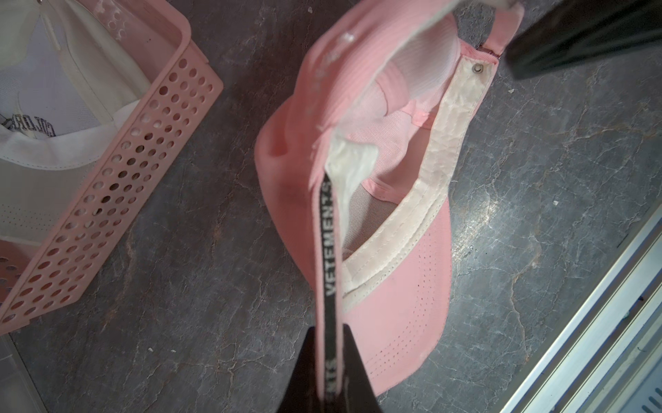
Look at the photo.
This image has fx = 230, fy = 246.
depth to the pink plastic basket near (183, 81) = 229 mm.
